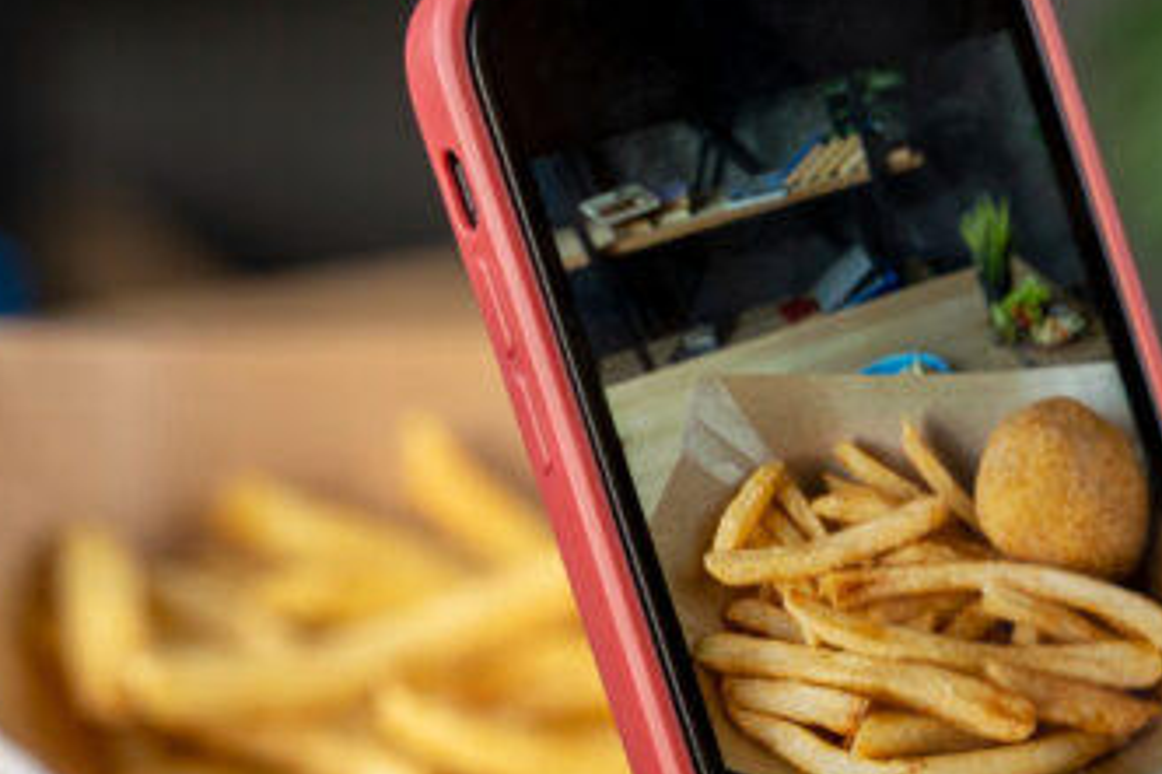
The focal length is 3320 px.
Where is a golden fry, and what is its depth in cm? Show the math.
Pixel: (348, 653)
Opposite edges: (138, 709), (568, 593)
Apparent size = sqrt((568 - 138)**2 + (709 - 593)**2) = 445 px
Physical size ~ 6.5 cm
Distance from the camera = focal length * physical size / apparent size = 3320 * 6.5 / 445 = 48.5 cm
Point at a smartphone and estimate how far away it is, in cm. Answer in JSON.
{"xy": [841, 330], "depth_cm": 37.2}
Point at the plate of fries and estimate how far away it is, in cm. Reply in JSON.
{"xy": [285, 656], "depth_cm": 48.1}
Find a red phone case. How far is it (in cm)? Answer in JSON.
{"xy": [600, 537], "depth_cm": 36.0}
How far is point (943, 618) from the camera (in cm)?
37.2
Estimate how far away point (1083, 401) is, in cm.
38.7
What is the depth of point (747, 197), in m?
0.370
